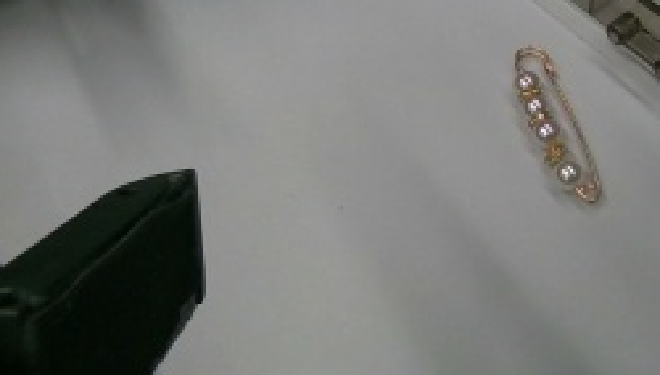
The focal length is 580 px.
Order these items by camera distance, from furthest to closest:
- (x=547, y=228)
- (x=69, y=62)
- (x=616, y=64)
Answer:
(x=69, y=62), (x=616, y=64), (x=547, y=228)

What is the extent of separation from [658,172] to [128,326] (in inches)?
7.64

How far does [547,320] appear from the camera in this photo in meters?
0.188

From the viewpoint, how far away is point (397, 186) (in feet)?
0.748

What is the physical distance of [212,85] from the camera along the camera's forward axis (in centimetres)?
28.3

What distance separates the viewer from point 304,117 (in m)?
0.257

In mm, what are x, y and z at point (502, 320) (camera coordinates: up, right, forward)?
(-45, 59, 192)

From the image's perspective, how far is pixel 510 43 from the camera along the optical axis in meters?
0.242

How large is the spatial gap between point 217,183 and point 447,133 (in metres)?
0.100

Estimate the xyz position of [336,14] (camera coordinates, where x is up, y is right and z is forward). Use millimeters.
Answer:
(85, 4, 280)

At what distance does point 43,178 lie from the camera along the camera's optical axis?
0.941ft

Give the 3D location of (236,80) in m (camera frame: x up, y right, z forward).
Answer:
(0.051, -0.044, 0.280)

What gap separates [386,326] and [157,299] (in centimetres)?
14.5

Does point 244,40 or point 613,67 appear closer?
point 613,67

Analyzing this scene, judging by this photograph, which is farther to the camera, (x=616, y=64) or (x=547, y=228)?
(x=616, y=64)

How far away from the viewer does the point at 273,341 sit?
216 mm

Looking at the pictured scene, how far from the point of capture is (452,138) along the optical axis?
0.230 metres

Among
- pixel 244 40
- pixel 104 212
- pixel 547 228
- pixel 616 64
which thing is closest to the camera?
pixel 104 212

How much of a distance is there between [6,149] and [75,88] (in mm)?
42

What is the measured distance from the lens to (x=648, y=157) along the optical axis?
0.656 feet

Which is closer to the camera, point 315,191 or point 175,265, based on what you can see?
point 175,265

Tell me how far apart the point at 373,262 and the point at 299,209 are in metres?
0.039

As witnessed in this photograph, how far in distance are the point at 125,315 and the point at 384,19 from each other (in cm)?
23.0
